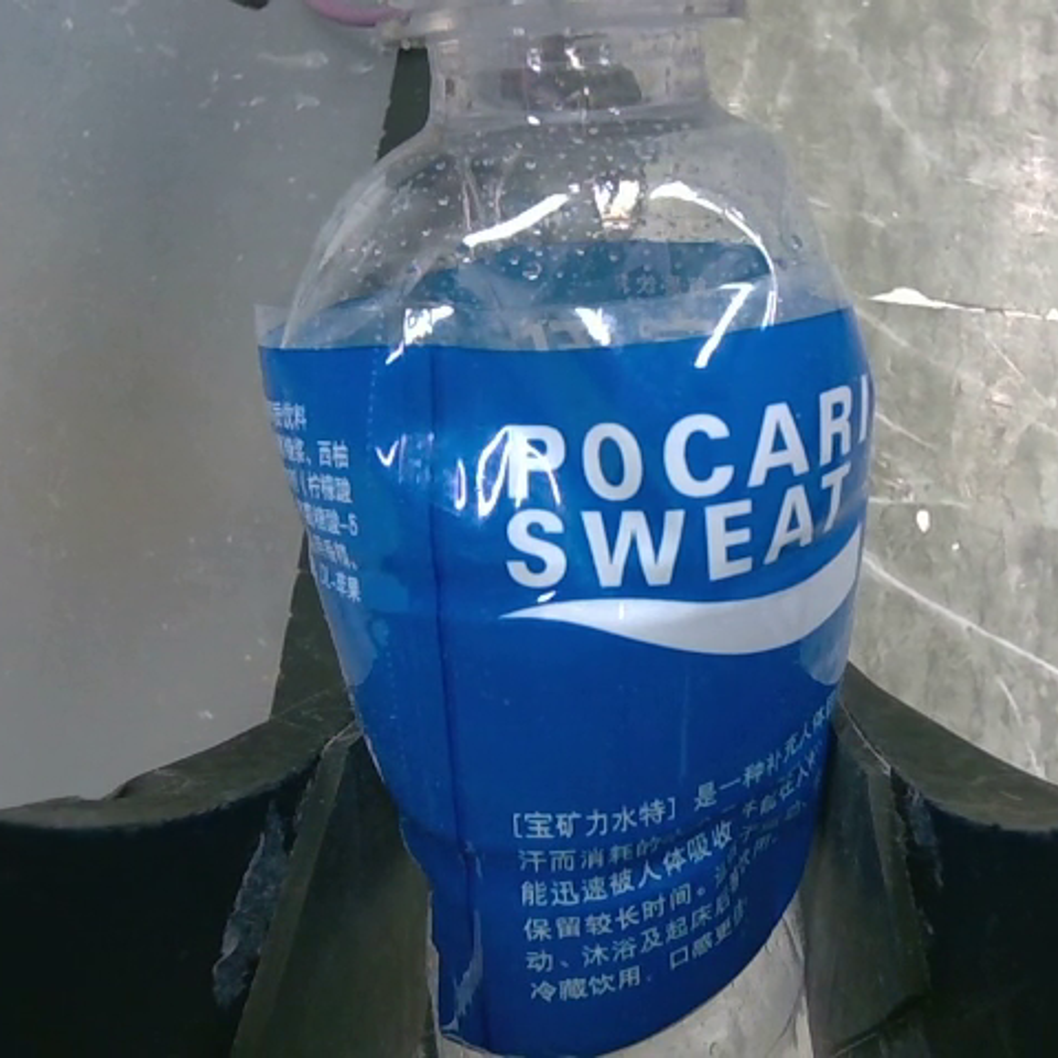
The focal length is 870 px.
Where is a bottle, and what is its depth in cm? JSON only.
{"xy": [571, 384], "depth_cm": 6.3}
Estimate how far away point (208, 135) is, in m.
0.402
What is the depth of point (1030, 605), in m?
0.319
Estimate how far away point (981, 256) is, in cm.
33.5
